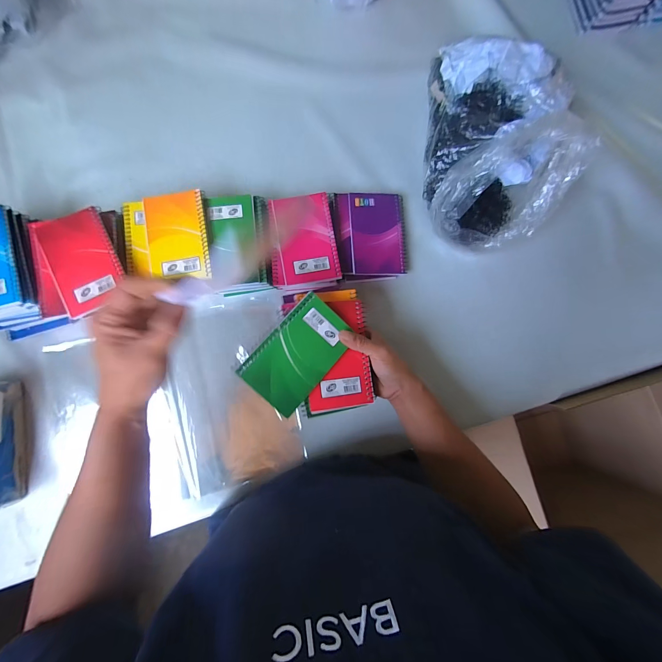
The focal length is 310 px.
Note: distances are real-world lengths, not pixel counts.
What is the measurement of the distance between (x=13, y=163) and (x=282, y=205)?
42.0 centimetres

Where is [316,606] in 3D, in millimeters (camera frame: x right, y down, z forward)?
(-9, 173, 194)

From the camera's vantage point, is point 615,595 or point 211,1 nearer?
point 615,595

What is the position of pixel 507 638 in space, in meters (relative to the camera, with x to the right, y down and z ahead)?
(0.098, 0.171, 0.171)

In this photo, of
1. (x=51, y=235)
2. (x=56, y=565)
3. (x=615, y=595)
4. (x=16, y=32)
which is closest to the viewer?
(x=615, y=595)

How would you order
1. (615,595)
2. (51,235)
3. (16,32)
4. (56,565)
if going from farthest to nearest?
(16,32), (51,235), (56,565), (615,595)

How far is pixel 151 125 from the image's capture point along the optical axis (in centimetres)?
49.8

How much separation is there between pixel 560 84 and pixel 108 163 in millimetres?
688

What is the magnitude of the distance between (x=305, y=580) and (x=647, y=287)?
0.681 meters

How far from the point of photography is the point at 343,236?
0.471m

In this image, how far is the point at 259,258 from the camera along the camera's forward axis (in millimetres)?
442

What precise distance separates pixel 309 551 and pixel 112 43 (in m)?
0.775

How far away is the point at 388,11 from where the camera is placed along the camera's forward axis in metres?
0.530

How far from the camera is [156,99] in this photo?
0.503 metres

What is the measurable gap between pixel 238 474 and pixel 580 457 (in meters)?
0.881

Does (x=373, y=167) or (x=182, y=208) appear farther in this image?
(x=373, y=167)

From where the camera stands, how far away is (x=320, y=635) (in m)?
0.180

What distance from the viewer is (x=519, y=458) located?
1.895 feet

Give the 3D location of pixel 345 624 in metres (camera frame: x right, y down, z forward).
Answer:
(0.008, 0.176, 0.185)

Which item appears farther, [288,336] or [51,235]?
[51,235]

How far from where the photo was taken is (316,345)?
0.367 meters

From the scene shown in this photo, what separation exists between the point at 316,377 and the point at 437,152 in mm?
370

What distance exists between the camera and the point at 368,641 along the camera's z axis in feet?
0.578
